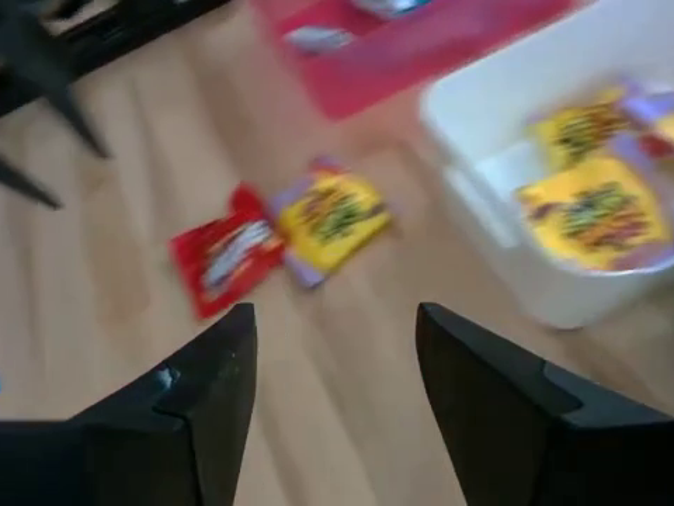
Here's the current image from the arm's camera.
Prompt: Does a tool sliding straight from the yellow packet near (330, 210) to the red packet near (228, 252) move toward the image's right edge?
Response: no

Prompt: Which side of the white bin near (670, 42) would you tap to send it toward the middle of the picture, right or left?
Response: right

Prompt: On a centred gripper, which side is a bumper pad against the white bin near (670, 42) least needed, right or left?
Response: left

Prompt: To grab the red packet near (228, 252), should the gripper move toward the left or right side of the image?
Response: left

